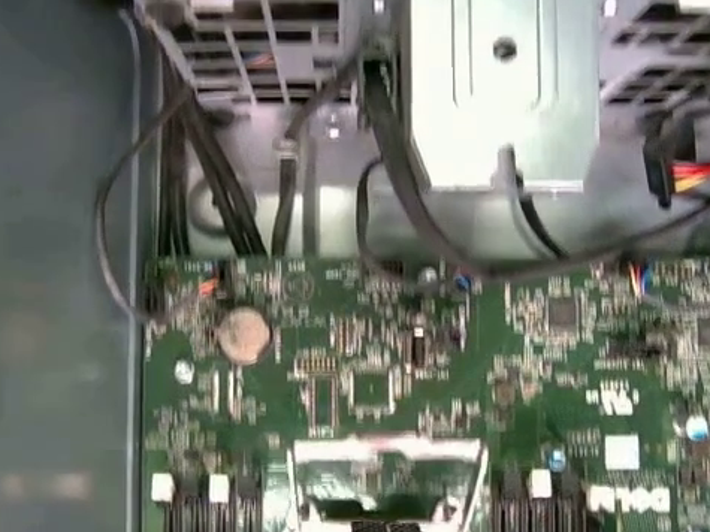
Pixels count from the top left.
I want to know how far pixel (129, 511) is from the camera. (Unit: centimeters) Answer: It's 21.3 cm away.
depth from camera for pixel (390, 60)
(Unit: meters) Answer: Looks like 0.176 m.
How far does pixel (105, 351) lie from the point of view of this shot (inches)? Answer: It's roughly 7.8 in from the lens.
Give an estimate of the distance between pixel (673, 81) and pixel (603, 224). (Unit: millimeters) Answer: I get 59 mm.
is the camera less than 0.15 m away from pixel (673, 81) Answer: no
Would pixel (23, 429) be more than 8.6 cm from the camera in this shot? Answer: yes
